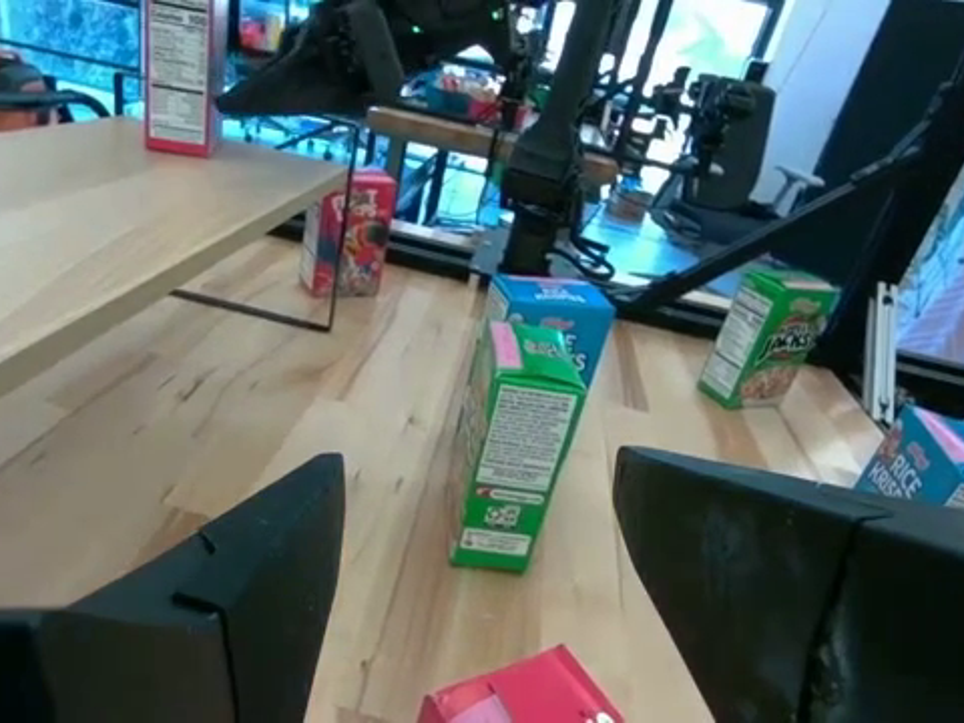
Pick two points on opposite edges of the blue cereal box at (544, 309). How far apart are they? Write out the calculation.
Physical size ≈ 8.2 cm
Edge pixels: (493, 280), (603, 343)
Apparent size = √((603 - 493)² + (343 - 280)²) = 127 px
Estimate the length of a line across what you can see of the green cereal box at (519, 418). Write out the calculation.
Physical size ≈ 13.3 cm
Edge pixels: (487, 567), (539, 327)
Apparent size = √((539 - 487)² + (567 - 327)²) = 246 px
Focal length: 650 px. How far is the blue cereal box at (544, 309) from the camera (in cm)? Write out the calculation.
Depth = focal length · physical size / apparent size = 650 · 8.2 / 127 = 42.0 cm
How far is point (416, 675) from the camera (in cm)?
29.3
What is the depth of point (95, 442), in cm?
39.5
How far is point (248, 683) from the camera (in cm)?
6.4
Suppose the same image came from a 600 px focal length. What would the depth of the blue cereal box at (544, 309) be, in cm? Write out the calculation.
Depth = focal length · physical size / apparent size = 600 · 8.2 / 127 = 38.7 cm
